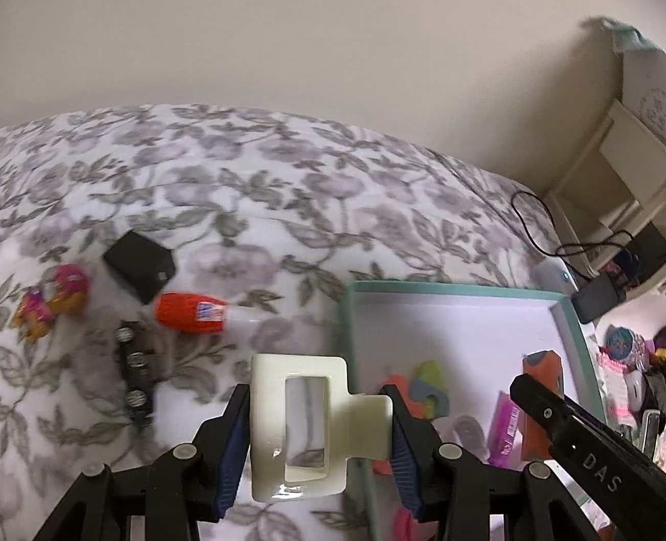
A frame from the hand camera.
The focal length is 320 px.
[INFO] the tray @ (571, 321) depth: 29.9 cm.
[INFO] pixel of the cream clip: (300, 429)
[INFO] the bed @ (59, 216) distance from lens: 22.7 cm.
